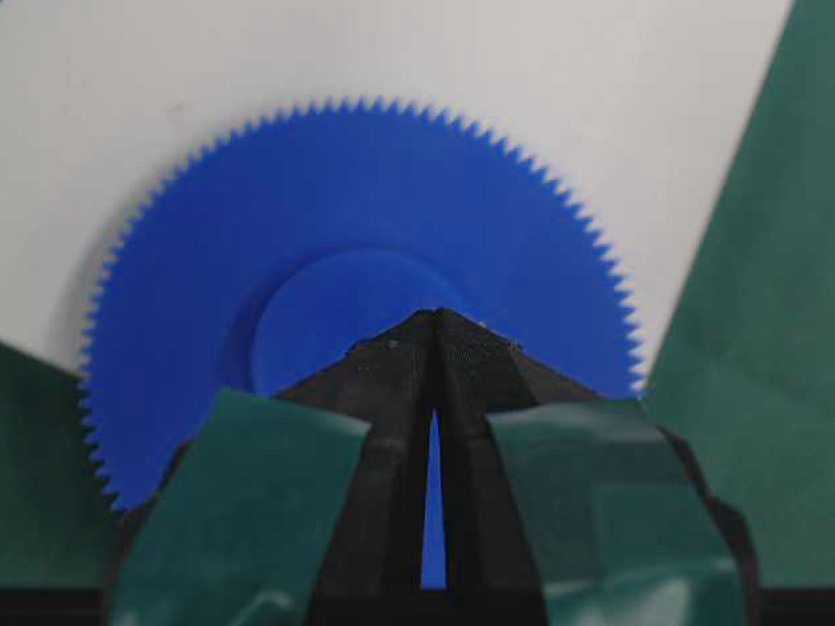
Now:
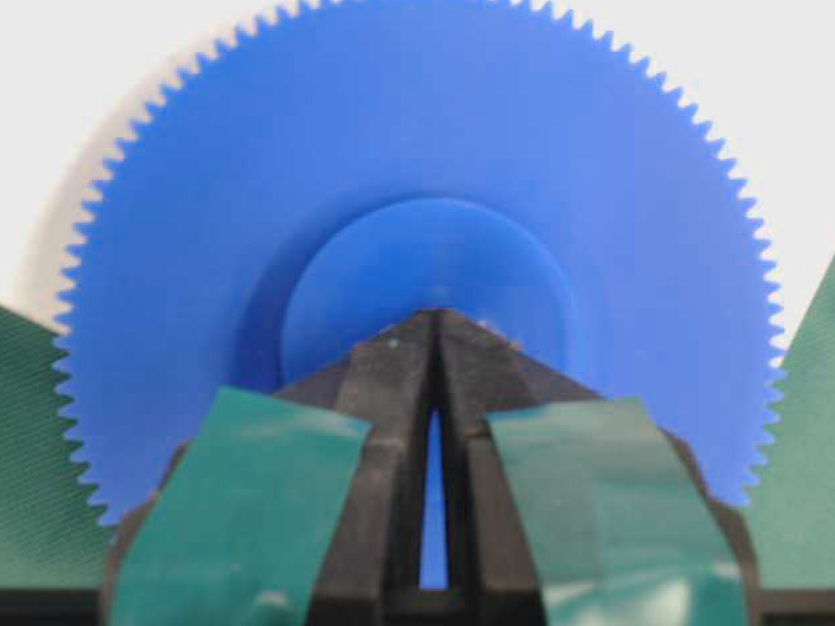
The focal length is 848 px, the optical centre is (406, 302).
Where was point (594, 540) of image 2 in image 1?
on the gripper
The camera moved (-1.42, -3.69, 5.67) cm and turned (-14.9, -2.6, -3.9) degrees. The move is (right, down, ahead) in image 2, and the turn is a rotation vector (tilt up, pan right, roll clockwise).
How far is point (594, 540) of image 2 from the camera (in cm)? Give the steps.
Same point in image 1: it moves with the camera, so can't triangulate
Estimated depth ≈ 6.8 cm
